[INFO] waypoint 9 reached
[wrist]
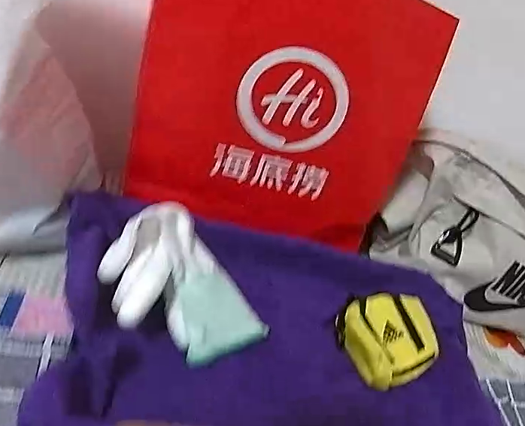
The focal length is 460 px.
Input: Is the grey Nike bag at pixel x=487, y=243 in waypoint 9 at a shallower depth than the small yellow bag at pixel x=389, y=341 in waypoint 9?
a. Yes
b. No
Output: b
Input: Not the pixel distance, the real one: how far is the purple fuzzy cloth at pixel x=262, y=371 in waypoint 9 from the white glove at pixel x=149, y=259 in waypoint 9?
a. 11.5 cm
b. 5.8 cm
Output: a
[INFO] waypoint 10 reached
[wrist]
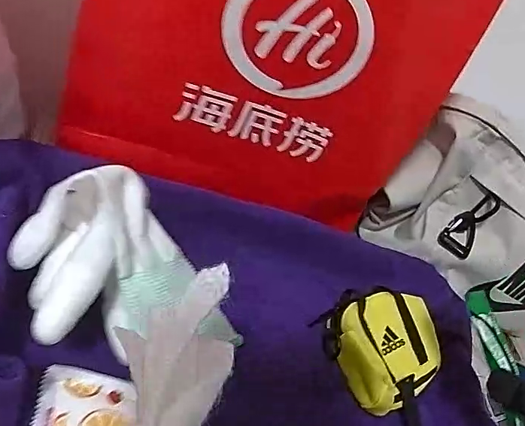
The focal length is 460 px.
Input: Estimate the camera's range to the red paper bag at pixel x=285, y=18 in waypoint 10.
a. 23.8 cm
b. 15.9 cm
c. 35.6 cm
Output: a
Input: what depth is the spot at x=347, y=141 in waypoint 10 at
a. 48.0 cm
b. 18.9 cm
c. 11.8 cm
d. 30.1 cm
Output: d
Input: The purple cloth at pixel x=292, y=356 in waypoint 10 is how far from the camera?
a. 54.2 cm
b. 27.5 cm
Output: b
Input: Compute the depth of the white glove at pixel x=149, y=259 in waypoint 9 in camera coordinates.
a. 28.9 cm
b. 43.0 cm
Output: a
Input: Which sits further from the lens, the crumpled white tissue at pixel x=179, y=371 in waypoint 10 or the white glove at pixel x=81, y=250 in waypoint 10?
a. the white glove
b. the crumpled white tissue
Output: a
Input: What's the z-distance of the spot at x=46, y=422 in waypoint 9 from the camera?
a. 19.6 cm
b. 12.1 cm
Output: a
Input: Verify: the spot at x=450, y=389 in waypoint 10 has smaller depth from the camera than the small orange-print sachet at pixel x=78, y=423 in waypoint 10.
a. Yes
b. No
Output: b
